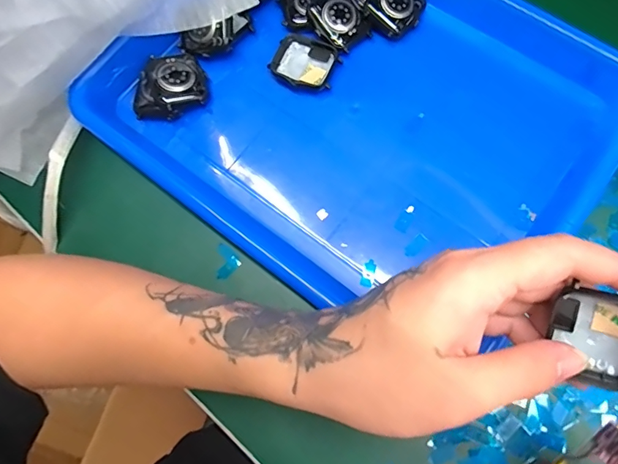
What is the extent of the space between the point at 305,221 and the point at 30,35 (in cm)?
19.5

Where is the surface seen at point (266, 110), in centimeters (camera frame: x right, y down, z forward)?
(-2.9, -9.0, 32.7)

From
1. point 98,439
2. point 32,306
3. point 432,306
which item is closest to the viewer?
point 432,306

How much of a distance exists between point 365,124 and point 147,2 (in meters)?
0.17

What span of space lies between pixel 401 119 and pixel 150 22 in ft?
0.62

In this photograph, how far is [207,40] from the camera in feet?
1.07

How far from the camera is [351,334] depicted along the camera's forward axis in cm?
17.8

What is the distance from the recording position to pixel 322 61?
32.3 cm

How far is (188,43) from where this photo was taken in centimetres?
33.6

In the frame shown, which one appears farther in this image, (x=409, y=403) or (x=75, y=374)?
(x=75, y=374)

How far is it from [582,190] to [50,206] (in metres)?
0.35

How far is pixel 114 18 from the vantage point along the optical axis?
31.3cm

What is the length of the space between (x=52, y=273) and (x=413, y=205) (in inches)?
8.38

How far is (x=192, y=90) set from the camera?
323 millimetres

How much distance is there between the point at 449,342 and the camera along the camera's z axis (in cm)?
16.2

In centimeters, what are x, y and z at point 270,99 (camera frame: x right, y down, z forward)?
(-2.7, -9.7, 32.6)

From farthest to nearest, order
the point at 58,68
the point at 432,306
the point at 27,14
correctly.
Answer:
the point at 58,68
the point at 27,14
the point at 432,306

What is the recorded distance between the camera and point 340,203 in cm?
29.9

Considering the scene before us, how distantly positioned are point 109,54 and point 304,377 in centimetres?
27.0

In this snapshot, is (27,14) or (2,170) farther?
(2,170)

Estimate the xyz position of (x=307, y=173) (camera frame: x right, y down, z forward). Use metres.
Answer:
(0.001, -0.041, 0.311)

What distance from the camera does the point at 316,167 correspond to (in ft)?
1.02

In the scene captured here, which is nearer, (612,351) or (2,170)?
(612,351)
